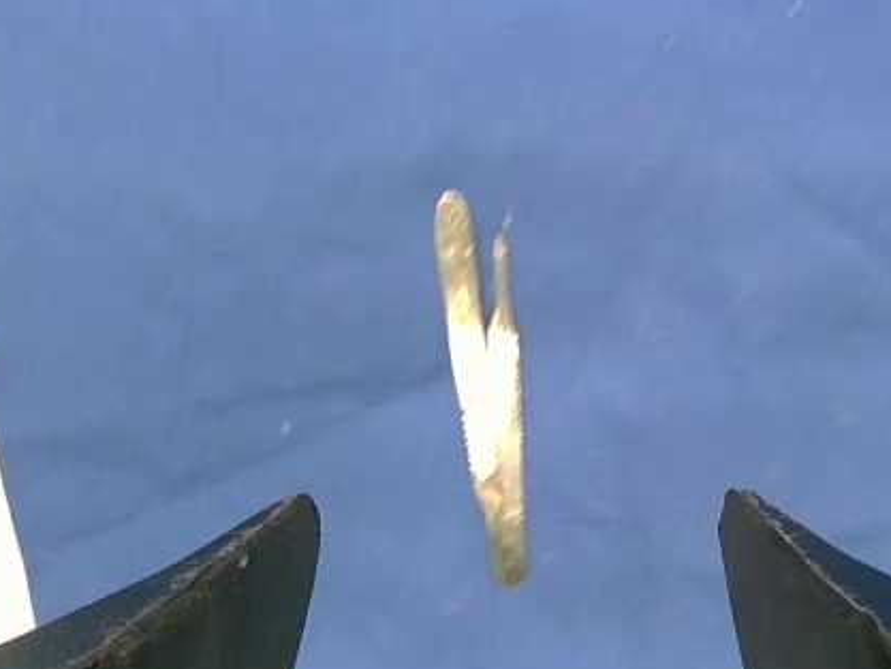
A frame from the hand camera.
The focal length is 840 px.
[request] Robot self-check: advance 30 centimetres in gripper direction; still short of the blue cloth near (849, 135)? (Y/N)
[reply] N
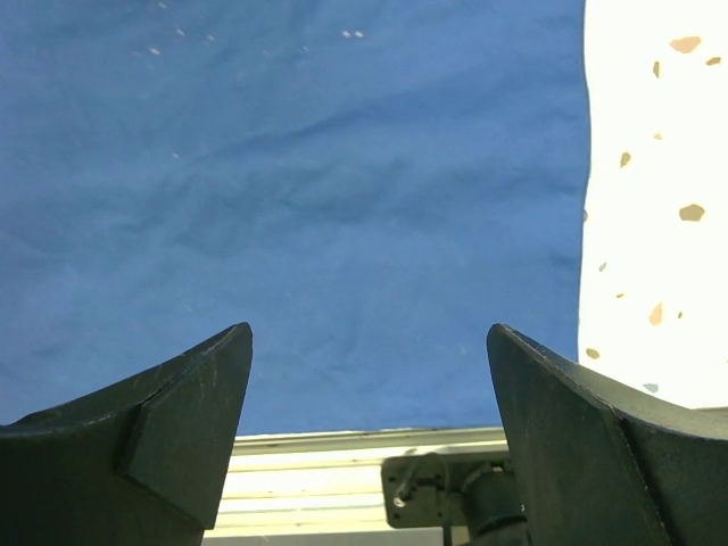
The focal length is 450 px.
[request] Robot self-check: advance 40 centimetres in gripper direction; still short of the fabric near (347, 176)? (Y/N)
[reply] N
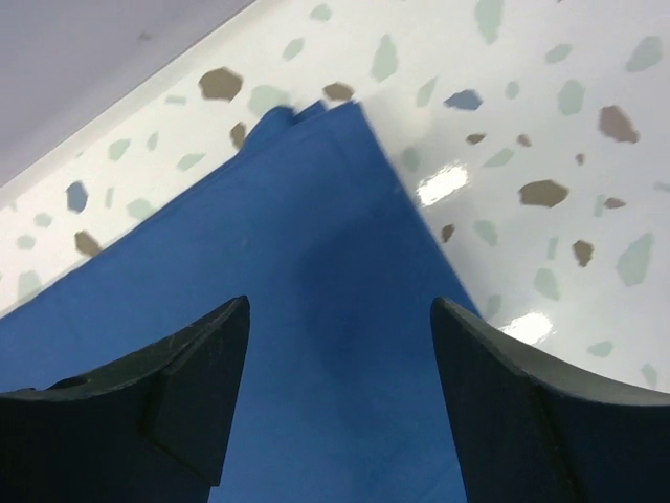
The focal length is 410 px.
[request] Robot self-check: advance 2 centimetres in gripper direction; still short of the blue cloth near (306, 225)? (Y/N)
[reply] Y
